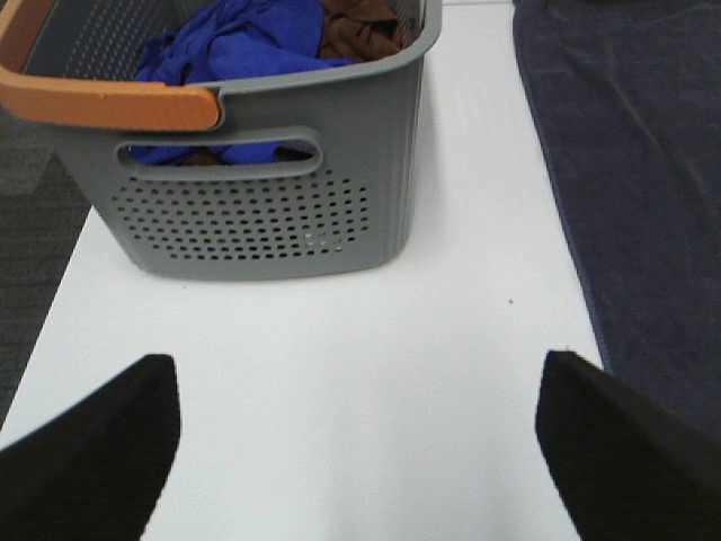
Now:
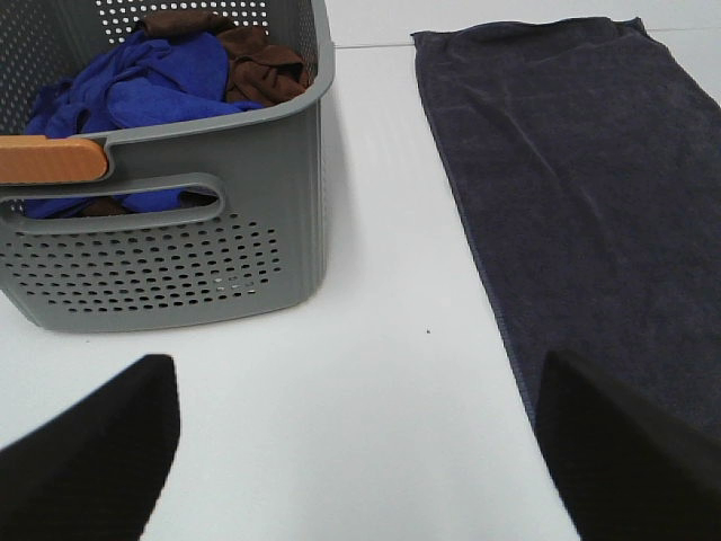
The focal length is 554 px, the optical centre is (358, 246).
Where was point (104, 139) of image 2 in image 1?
[218, 88]
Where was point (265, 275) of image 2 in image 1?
[352, 233]
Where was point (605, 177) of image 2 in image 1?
[714, 151]
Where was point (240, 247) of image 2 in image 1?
[332, 204]
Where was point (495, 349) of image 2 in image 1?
[580, 323]
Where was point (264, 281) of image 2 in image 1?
[351, 239]
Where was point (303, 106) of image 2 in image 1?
[409, 60]
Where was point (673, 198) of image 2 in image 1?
out of view
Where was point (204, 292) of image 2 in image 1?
[294, 246]
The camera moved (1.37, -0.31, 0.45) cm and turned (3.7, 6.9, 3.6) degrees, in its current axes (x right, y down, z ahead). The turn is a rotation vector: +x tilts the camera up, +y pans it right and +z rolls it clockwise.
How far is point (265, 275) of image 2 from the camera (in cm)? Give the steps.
Same point in image 1: (352, 233)
Lens distortion: small
With the camera's turn undone = (352, 233) rotated by (-3.7, -6.9, -3.6) degrees = (285, 271)
Disparity in x = 285 − 265 = 20 px
Pixels from centre = 285 − 358 = -73 px
Depth = (focal length × move right − pixels from centre × move ahead) / disparity = (554 × 1.37 − (-73) × 0.45) / 20 = (758.98 − (-32.85)) / 20 = 791.83 / 20 = 39.6 cm
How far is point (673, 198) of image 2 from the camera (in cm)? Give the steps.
Same point in image 1: out of view, so can't triangulate
Depth ≈ 51.9 cm
